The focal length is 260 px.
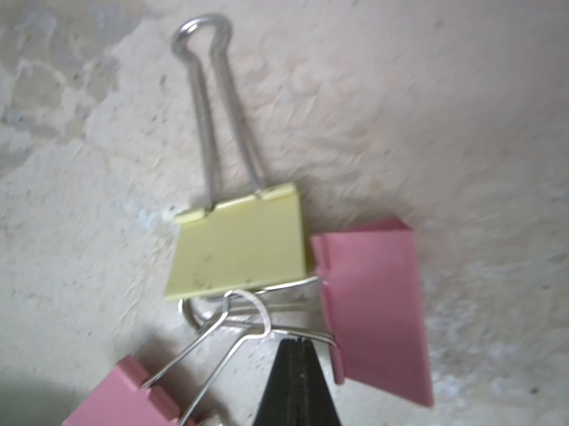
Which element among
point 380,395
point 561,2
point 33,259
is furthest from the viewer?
point 33,259

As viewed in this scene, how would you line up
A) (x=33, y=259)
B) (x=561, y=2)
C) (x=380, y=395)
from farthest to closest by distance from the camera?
(x=33, y=259), (x=380, y=395), (x=561, y=2)

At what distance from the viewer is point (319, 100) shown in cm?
9.5

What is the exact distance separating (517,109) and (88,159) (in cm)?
17.2

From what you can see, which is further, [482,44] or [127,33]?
[127,33]

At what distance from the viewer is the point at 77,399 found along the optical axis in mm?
142

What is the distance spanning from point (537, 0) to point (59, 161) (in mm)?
196

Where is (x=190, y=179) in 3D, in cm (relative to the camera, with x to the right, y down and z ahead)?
(-3.9, -1.3, 11.1)

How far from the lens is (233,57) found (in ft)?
0.330

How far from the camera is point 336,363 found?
94mm

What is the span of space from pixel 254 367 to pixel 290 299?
0.114ft

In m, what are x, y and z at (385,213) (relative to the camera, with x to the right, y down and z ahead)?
(0.038, 0.000, 0.095)

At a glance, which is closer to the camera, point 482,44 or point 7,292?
point 482,44

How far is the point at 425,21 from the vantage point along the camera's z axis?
3.31 inches

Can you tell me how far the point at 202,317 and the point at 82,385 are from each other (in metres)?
0.082

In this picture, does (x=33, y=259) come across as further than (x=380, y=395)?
Yes

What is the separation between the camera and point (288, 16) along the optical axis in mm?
94

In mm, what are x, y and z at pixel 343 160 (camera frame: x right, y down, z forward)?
(23, -19, 96)

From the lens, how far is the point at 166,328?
0.404 feet

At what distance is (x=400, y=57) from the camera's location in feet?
0.286

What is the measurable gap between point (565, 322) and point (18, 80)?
0.801 feet

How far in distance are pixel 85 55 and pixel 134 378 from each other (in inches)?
5.31

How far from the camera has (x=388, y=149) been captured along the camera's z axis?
9.2 cm
